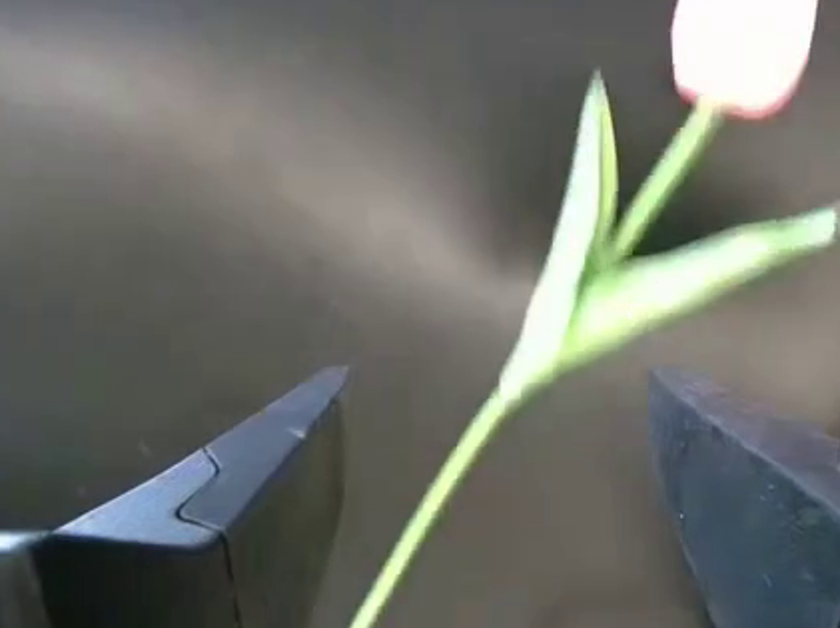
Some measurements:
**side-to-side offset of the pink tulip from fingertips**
66mm to the right.

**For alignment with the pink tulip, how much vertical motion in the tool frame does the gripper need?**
60mm up relative to the gripper axis.

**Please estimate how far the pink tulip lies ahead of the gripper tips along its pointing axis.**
I'd say 88mm.

